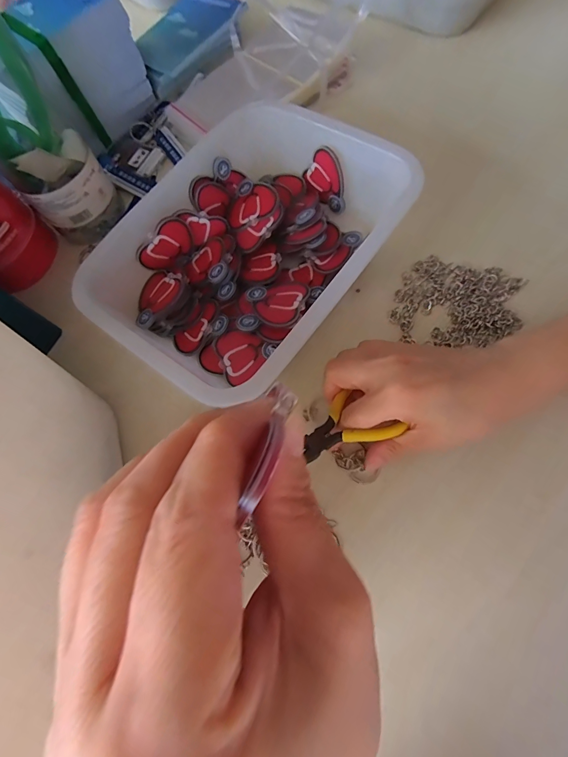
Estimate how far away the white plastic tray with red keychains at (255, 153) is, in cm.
30.1
